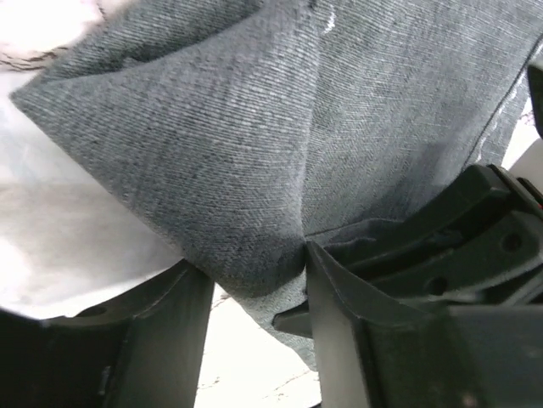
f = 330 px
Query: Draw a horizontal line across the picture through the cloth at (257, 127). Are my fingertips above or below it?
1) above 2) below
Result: 2) below
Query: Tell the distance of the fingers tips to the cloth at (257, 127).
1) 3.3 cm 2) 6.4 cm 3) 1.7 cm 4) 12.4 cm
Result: 2) 6.4 cm
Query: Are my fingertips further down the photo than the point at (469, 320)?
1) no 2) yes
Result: 1) no
